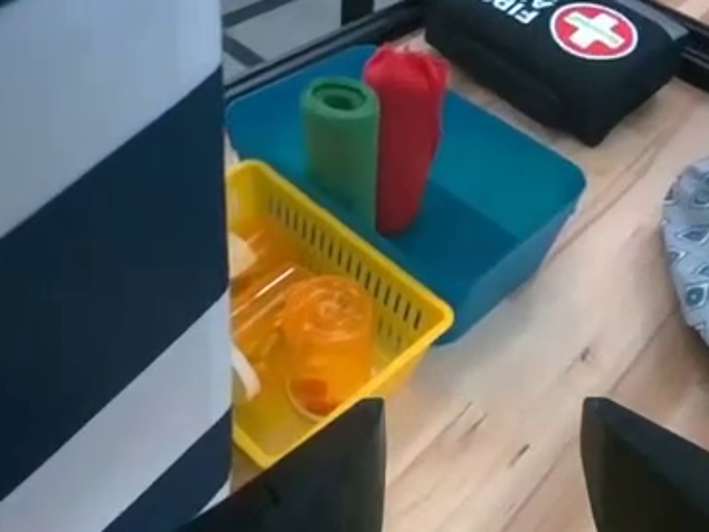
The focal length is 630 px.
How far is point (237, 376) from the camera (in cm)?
28.6
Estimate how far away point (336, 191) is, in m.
0.34
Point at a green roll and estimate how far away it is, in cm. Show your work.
Location: (336, 133)
Opposite edges: (339, 78), (339, 201)
Apparent size = 201 − 78 = 123 px
Real size ≈ 6.4 cm
Depth = focal length × real size / apparent size = 630 × 6.4 / 123 = 32.8 cm
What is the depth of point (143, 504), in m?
0.20
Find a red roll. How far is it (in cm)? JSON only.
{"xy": [407, 133], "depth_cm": 34.3}
